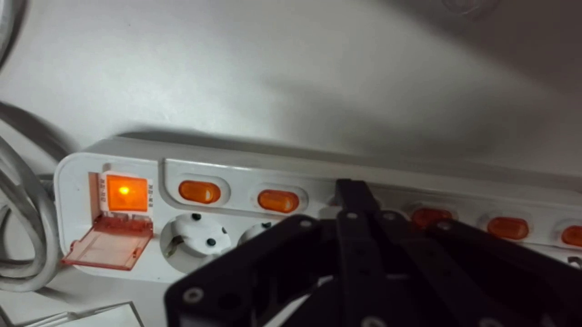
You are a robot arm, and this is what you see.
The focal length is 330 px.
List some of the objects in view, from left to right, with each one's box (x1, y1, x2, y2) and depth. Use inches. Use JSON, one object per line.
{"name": "grey cable", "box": [0, 137, 61, 292], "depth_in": 7.5}
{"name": "white power strip", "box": [55, 138, 582, 282], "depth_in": 7.1}

